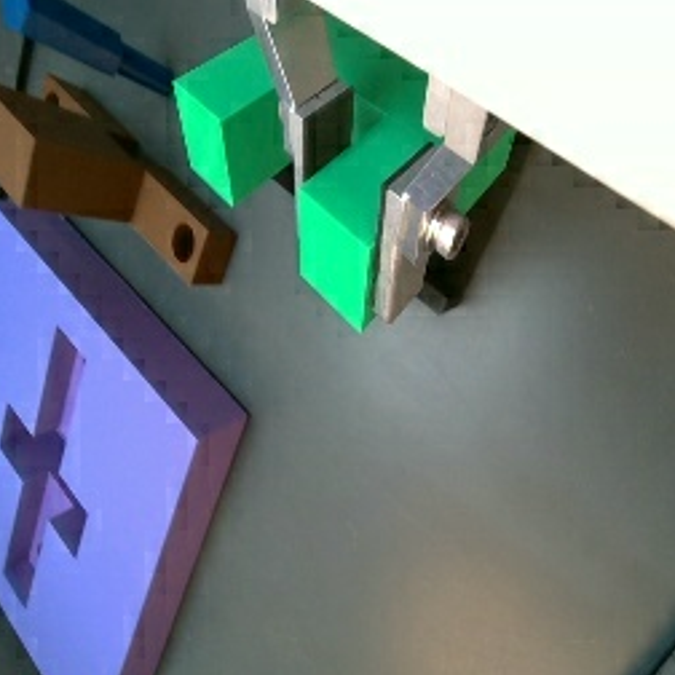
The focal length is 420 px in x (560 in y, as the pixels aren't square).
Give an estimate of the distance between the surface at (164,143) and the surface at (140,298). ~0.091 m
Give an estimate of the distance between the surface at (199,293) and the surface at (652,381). ~0.271 m
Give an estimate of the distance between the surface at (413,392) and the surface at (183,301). ~0.176 m
